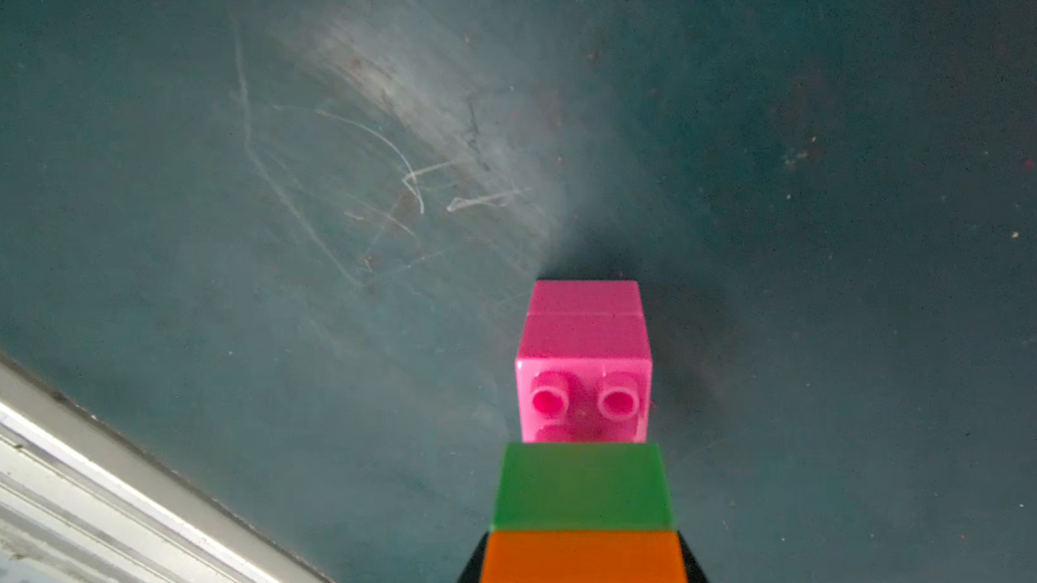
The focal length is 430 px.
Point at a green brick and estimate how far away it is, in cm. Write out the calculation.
Position in the image: (570, 486)
Edge pixels: (500, 486), (667, 486)
Size in pixels = 667 - 500 = 167 px
Real size ~ 3.1 cm
Depth = focal length * real size / size in pixels = 430 * 3.1 / 167 = 8.0 cm
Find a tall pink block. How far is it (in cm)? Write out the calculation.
Position in the image: (583, 353)
Edge pixels: (516, 361), (651, 361)
Size in pixels = 651 - 516 = 135 px
Real size ~ 3.1 cm
Depth = focal length * real size / size in pixels = 430 * 3.1 / 135 = 9.9 cm
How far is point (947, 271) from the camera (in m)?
0.131
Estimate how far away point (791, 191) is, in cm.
12.1
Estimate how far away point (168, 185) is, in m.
0.123
